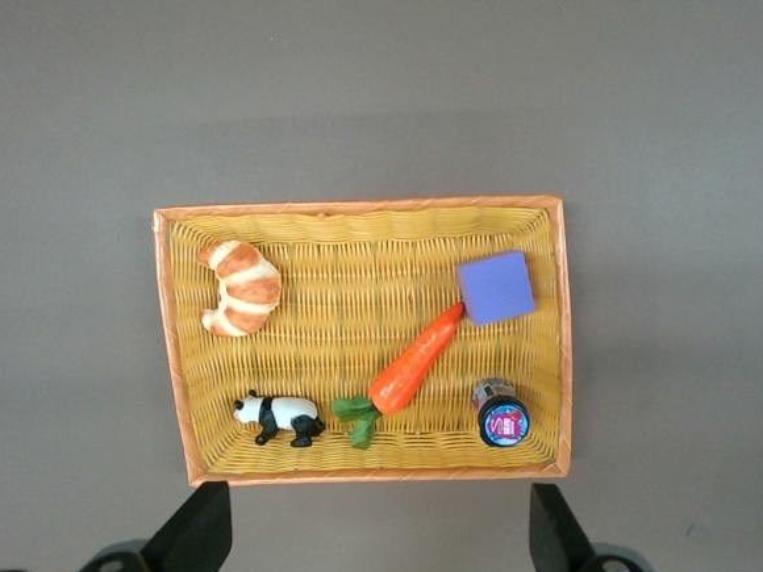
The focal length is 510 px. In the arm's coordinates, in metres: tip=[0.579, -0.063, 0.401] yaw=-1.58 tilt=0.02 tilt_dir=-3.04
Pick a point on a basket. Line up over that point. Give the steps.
Basket: at (365, 268)
Where the gripper would land: (402, 338)
Gap right in the picture ≈ -0.039 m
Gap up in the picture ≈ 0.078 m
Picture right, in the arm's axes = (cos(yaw), sin(yaw)) = (cos(-1.58), sin(-1.58)) = (-0.009, -1.000)
Picture up, in the arm's axes = (-sin(yaw), cos(yaw)) = (1.000, -0.009)
Move = gap right * picture right + gap up * picture up = -0.039 * (-0.009, -1.000) + 0.078 * (1.000, -0.009) = (0.078, 0.038) m
Goal = tip + move = (0.579, -0.063) + (0.078, 0.038) = (0.657, -0.025) m
Length of the move = sqrt(0.078^2 + 0.038^2) = 0.087 m
Lined up already (within 0.02 m)? 0.087 >= 0.02, so no
